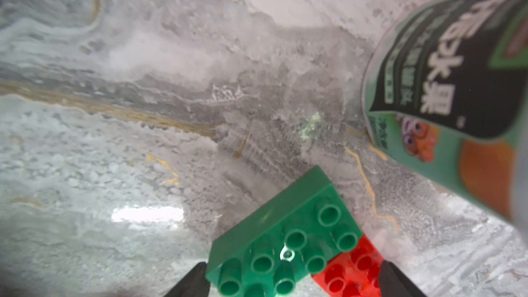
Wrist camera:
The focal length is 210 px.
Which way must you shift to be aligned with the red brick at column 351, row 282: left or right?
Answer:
right
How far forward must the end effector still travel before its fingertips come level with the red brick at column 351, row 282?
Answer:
1.1cm
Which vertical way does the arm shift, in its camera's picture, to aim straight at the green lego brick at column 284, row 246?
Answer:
up
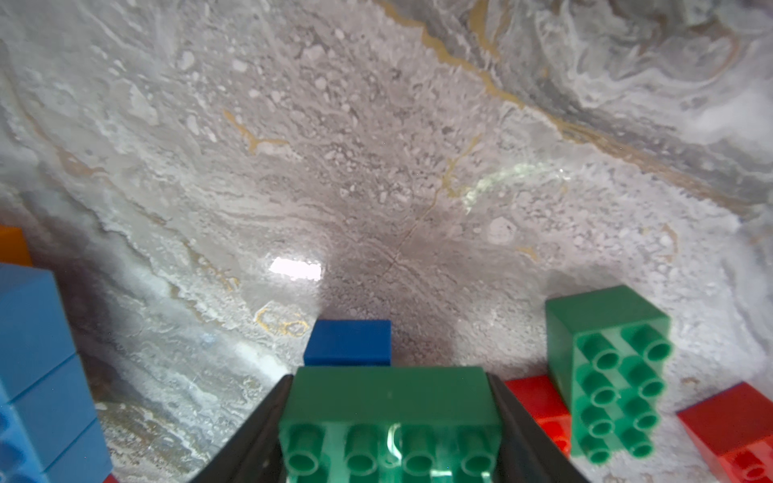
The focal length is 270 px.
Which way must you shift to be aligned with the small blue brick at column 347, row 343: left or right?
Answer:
left
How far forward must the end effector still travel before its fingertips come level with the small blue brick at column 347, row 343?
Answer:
1.2cm
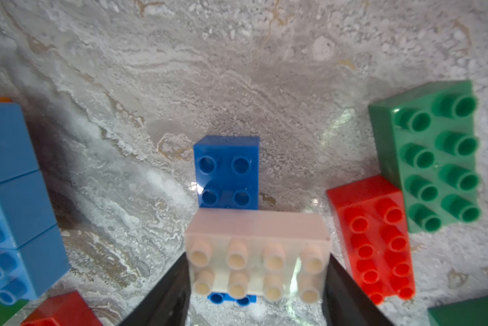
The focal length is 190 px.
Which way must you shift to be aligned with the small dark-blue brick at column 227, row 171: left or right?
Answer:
left
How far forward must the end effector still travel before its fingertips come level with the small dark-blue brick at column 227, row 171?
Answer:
1.7cm
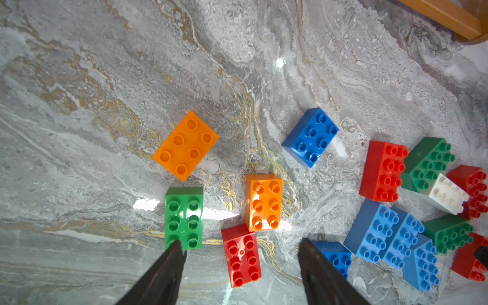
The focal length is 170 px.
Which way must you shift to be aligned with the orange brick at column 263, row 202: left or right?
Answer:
right
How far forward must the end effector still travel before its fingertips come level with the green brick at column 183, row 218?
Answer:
4.5cm
